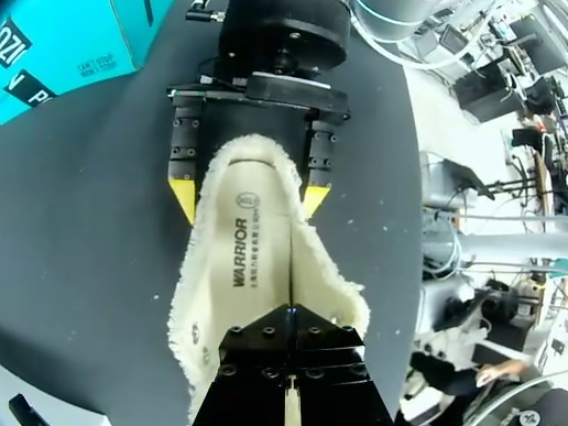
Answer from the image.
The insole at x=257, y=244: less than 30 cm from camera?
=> Yes
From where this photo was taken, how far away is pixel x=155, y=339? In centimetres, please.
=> The depth is 16.1 cm.
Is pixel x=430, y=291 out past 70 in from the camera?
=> No
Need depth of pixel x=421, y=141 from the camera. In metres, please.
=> Somewhere near 1.244 m.
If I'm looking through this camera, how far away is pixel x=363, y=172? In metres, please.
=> Pixel x=363, y=172 sits about 0.233 m away.
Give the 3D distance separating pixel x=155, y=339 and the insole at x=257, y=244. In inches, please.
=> Straight line: 5.1 in.
